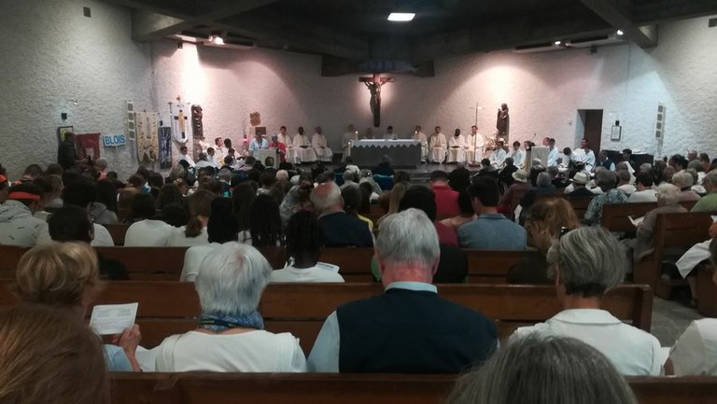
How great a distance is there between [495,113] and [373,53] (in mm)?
4290

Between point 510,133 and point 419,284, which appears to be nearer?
point 419,284

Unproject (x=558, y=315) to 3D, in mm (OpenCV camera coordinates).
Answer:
(684, 389, 1944)

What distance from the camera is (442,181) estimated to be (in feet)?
19.1

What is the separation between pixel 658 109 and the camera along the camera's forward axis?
13.2 metres

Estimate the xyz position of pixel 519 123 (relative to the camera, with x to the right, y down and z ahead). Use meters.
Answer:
(4.89, -2.38, 17.27)

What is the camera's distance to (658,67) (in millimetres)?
13227

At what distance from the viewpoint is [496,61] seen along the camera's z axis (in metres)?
17.4

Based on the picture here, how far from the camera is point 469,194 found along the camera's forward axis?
4387 mm

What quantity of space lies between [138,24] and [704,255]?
10.9m

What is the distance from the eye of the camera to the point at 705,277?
490 cm

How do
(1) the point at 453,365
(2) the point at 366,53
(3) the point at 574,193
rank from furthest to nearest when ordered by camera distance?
(2) the point at 366,53 → (3) the point at 574,193 → (1) the point at 453,365

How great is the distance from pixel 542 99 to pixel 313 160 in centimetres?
699

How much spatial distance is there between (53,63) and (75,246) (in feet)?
29.4

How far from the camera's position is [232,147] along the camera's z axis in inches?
610

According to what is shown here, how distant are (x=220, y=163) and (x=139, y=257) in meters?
10.9

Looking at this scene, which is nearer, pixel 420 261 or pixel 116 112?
pixel 420 261

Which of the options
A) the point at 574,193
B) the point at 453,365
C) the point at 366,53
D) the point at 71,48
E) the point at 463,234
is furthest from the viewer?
the point at 366,53

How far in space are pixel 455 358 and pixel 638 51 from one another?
14.5 metres

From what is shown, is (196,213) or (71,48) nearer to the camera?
(196,213)

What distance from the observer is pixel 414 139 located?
17.2 metres

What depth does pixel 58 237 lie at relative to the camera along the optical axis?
2906mm

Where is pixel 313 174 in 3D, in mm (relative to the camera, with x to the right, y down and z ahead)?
(-746, -446, 9375)
